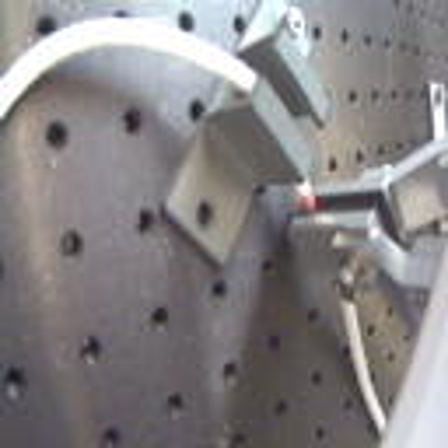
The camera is 0.106 m above the table.
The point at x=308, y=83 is 0.028 m above the table.
